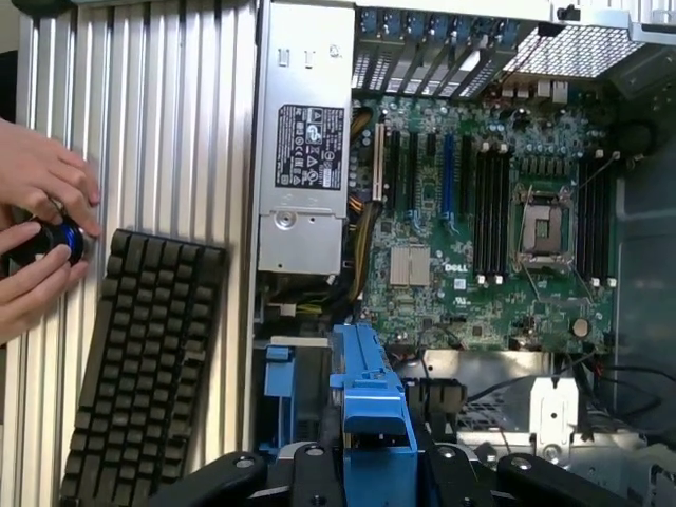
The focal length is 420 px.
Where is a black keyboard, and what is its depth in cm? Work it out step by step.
Position in the image: (158, 312)
Edges: (86, 365), (198, 388)
Size in pixels = √((198 − 86)² + (388 − 365)²) = 114 px
Actual size ≈ 12.2 cm
Distance from the camera = focal length × actual size / size in pixels = 420 × 12.2 / 114 = 44.9 cm
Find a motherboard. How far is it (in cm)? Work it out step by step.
Position in the image: (493, 258)
Edges: (479, 348), (486, 103)
Size in pixels = √((486 − 479)² + (348 − 103)²) = 245 px
Actual size ≈ 28.5 cm
Distance from the camera = focal length × actual size / size in pixels = 420 × 28.5 / 245 = 48.9 cm
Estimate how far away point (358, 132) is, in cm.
41.4
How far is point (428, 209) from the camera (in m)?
0.476
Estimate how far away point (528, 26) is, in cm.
34.1
